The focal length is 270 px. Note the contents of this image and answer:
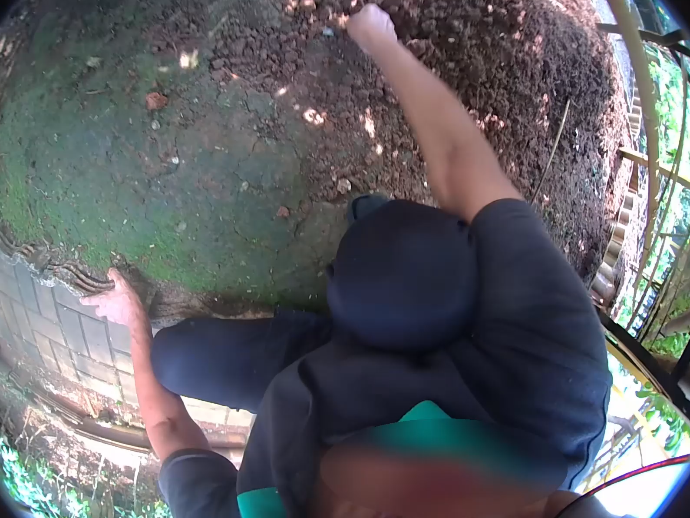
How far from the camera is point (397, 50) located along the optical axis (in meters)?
0.255

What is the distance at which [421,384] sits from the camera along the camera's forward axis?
0.512 ft

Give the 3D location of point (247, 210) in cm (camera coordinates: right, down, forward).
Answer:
(-16.7, -8.4, 43.1)

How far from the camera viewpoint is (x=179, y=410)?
0.908 feet

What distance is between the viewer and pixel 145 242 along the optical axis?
0.399 meters

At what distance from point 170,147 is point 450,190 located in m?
0.414

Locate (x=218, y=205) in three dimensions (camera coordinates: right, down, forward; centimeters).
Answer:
(-21.2, -9.0, 40.8)

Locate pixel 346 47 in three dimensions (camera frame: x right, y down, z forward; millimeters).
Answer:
(5, -382, 371)

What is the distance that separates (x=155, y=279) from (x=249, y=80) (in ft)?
1.381

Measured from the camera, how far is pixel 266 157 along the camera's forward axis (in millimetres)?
403

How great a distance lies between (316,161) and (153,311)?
42.5 cm

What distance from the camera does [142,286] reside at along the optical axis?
430mm

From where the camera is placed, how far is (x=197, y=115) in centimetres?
34.8

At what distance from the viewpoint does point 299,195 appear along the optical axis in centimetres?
46.3

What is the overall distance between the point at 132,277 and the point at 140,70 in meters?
0.404

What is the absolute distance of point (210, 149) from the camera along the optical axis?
1.174 feet
